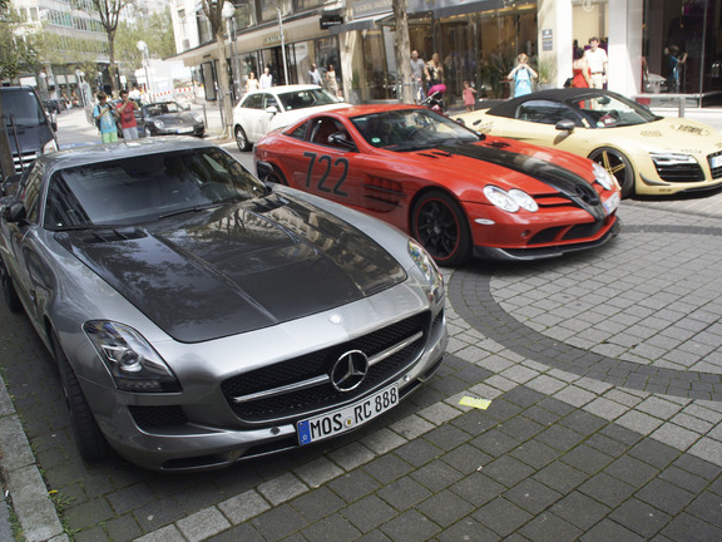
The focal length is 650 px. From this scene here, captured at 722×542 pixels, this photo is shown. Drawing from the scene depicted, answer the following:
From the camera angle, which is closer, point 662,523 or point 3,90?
point 662,523

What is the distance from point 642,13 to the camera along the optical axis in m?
17.0

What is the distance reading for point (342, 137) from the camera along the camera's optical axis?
285 inches

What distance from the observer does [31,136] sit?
11910 millimetres

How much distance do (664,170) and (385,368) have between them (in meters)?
6.19

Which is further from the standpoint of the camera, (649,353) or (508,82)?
(508,82)

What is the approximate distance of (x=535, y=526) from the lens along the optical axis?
9.22 ft

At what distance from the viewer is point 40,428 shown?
12.9ft

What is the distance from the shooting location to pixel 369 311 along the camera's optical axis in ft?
10.9

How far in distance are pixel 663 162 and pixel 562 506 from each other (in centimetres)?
641

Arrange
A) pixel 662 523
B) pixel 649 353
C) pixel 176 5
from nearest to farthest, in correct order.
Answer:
pixel 662 523 < pixel 649 353 < pixel 176 5

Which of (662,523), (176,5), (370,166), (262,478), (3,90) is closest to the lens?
(662,523)

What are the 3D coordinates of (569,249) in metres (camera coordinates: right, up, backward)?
(1.91, 0.20, -5.99)

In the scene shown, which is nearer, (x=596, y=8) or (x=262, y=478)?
(x=262, y=478)

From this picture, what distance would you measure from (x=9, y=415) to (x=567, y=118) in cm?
770

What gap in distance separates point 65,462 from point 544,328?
3.32 m

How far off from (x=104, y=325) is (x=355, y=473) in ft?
4.68

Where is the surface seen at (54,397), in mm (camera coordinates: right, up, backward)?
(-2021, -831, -4328)

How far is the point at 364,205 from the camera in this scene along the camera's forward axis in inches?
279

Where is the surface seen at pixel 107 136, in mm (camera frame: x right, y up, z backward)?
(-6071, 3224, -15692)

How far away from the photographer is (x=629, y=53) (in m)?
17.2

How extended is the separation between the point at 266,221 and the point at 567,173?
336 cm

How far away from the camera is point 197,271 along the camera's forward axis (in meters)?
3.58
